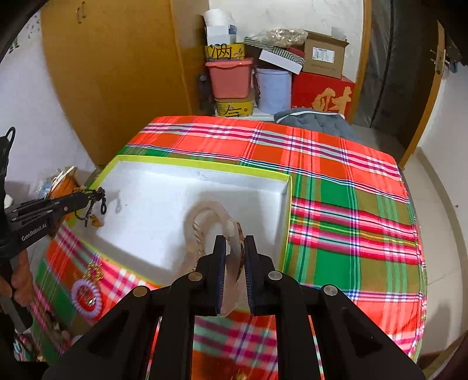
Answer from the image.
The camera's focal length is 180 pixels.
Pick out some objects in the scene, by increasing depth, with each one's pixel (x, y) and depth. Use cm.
1. white shallow box: [149, 199], 23.2 cm
2. yellow box: [237, 51], 64.7 cm
3. gray cushion: [332, 124], 71.1 cm
4. pink plastic bin: [231, 79], 73.5 cm
5. light blue bucket: [274, 85], 77.5 cm
6. red box: [317, 92], 82.4 cm
7. yellow box: [232, 108], 84.2 cm

